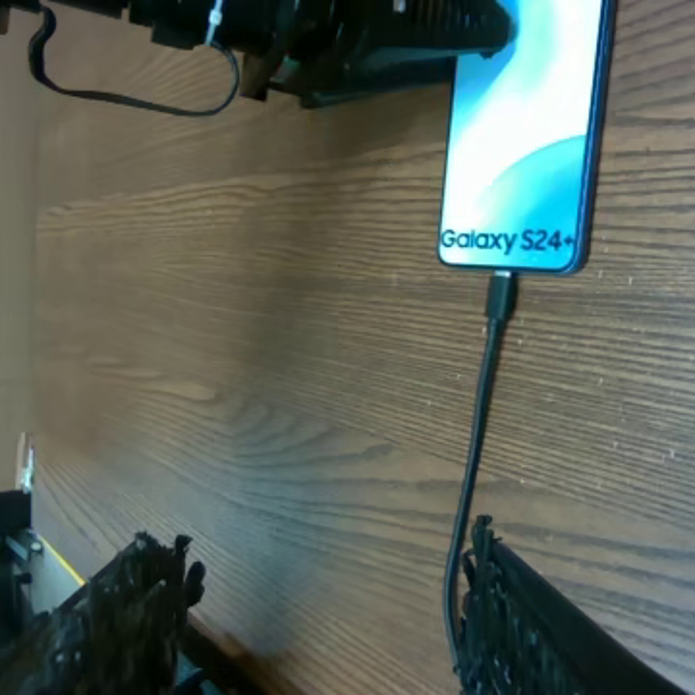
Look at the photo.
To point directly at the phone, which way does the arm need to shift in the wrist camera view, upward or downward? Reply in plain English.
Needs to go up.
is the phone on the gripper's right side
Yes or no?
yes
